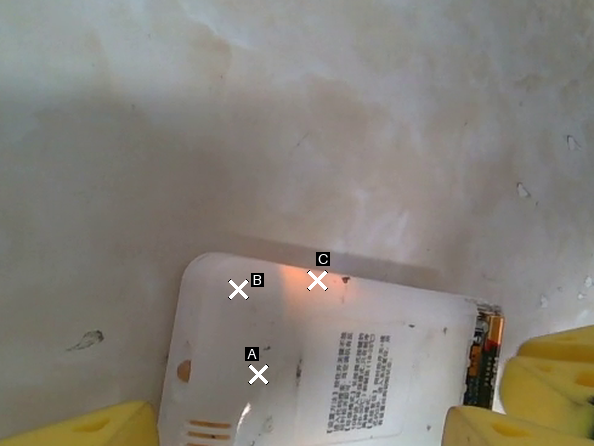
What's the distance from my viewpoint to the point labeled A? roughly 104 millimetres
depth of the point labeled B roughly 104 millimetres
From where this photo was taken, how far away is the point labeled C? roughly 117 millimetres
